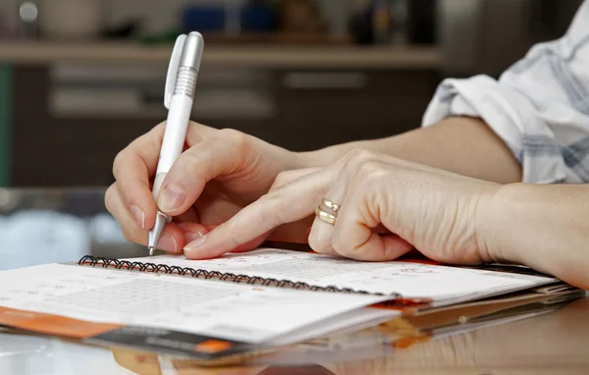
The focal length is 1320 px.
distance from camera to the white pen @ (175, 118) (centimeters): 80
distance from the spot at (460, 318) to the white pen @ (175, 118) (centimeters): 27
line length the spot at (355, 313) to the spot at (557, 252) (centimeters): 14
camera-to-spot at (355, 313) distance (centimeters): 58
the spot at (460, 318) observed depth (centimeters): 60
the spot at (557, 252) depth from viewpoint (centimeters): 67
